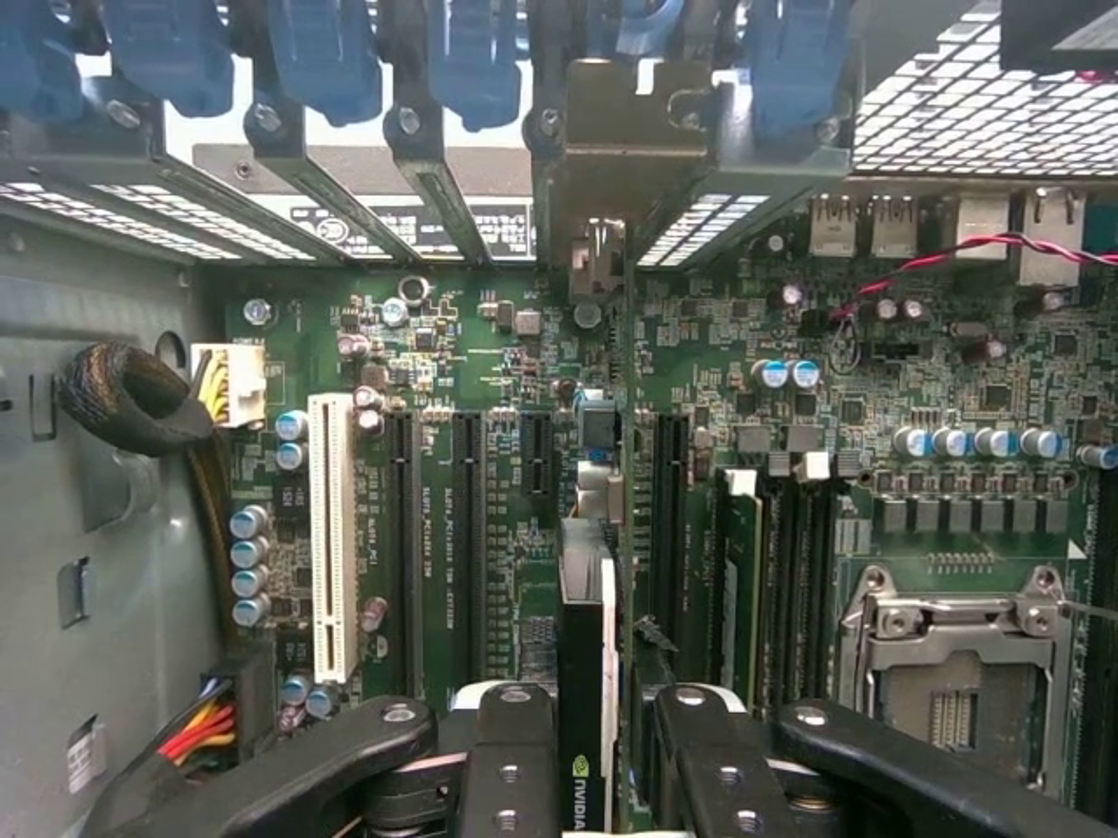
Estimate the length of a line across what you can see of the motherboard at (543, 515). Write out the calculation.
Physical span ≈ 27.0 cm
Edges: (239, 523), (1095, 502)
Span in the image = sqrt((1095 - 239)^2 + (523 - 502)^2) = 856 px
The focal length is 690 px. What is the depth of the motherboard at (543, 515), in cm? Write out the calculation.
Depth = focal length * physical span / span in the image = 690 * 27.0 / 856 = 21.8 cm
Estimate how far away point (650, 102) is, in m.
0.098
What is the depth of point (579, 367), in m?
0.212
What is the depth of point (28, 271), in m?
0.139
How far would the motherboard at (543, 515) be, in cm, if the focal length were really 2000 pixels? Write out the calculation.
Depth = focal length * physical span / span in the image = 2000 * 27.0 / 856 = 63.1 cm
